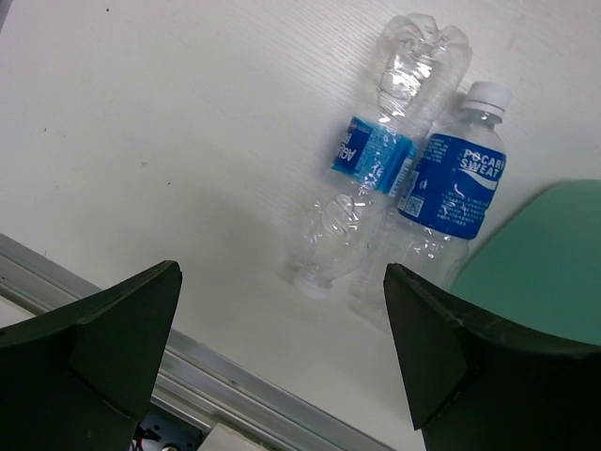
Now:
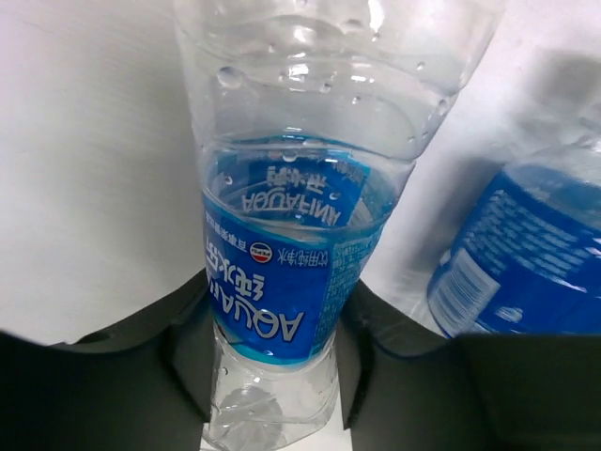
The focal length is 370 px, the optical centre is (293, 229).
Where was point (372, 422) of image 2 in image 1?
on the gripper
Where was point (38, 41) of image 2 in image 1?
[248, 70]
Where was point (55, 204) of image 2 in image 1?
[227, 140]
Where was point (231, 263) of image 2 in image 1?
moved
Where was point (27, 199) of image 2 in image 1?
[216, 137]
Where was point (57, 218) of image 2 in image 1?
[225, 148]
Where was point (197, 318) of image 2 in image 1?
on the gripper
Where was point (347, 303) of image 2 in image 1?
on the gripper
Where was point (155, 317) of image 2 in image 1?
on the gripper
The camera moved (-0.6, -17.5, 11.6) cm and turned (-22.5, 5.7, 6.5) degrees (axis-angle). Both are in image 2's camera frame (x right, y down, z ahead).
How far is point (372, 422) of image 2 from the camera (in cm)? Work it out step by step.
Same point in image 1: it moves with the camera, so can't triangulate
Depth ≈ 7.3 cm
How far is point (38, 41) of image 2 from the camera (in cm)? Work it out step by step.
Same point in image 1: (248, 70)
Lens distortion: small
Corrected for the turn = (248, 70) rotated by (22.5, -5.7, -6.5) degrees = (155, -146)
Shift in y = -146 - 41 = -187 px
Pixels from centre = -146 - 229 = -375 px
Depth = (focal length * move down - pixels from centre * move ahead) / shift = (370 * (-17.5) - (-375) * 11.6) / (-187) = (-6475 - (-4350)) / (-187) = -2125 / (-187) = 11.4 cm
